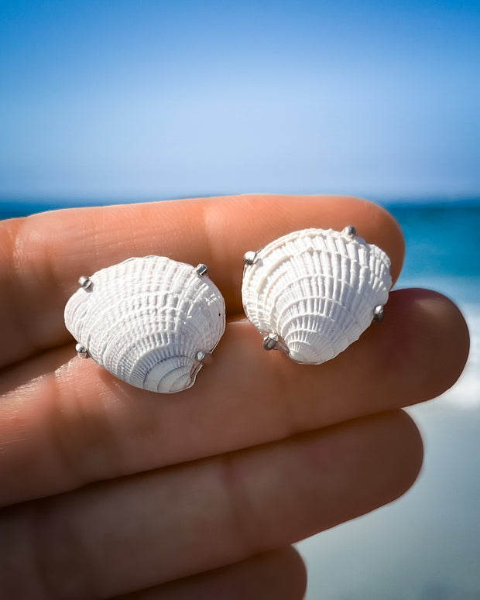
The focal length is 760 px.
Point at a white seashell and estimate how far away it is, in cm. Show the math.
Pixel: (149, 321)
Edge pixels: (65, 312), (223, 329)
Apparent size = sqrt((223 - 65)^2 + (329 - 312)^2) = 159 px
True size ≈ 2.0 cm
Distance = focal length * true size / apparent size = 760 * 2.0 / 159 = 9.6 cm
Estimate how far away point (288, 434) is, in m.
0.100
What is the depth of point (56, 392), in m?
0.099
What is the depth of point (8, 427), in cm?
9.7
